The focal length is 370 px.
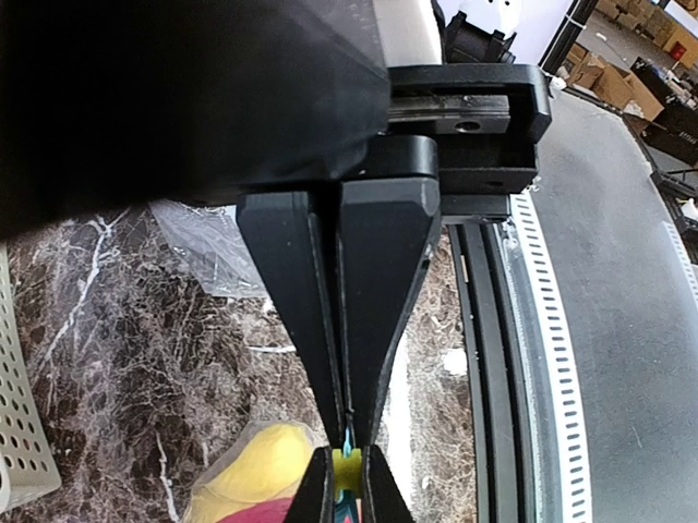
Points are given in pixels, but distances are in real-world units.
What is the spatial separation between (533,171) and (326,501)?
0.299 feet

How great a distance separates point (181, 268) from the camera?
0.974 ft

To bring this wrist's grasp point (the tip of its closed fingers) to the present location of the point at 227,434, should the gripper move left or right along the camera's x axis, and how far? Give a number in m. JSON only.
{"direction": "left", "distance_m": 0.082}

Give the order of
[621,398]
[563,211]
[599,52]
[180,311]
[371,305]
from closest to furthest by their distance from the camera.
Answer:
[371,305] < [180,311] < [621,398] < [563,211] < [599,52]

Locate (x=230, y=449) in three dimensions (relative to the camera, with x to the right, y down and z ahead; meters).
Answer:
(-0.077, 0.131, 0.234)

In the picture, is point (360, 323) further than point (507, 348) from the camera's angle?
No

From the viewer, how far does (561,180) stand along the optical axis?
454 mm

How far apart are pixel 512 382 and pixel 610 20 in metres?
7.604

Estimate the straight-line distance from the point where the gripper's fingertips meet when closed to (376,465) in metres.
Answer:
0.016

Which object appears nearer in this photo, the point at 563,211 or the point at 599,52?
the point at 563,211

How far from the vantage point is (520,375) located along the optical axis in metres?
0.301

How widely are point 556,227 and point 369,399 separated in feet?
1.347

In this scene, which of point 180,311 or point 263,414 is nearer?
point 263,414

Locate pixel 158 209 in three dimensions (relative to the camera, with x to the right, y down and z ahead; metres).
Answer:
(-0.168, -0.050, 0.317)

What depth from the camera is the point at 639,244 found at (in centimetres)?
42.9

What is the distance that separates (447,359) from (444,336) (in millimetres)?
20

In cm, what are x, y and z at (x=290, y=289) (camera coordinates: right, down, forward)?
(-1.2, 0.6, 8.9)

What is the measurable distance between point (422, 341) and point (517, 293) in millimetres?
118

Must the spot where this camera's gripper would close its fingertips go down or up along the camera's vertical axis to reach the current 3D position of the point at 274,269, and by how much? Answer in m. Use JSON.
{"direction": "up", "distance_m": 0.052}

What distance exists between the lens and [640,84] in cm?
231.5

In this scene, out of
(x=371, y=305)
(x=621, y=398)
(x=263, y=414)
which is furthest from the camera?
(x=621, y=398)

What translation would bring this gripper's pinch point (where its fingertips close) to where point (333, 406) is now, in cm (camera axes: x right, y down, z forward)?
(-0.4, -1.6, 0.3)

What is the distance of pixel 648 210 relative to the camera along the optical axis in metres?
0.481

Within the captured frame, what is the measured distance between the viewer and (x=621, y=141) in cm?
58.2

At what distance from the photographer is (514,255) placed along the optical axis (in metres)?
0.364

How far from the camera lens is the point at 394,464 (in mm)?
247

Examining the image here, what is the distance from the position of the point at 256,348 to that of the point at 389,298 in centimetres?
21.6
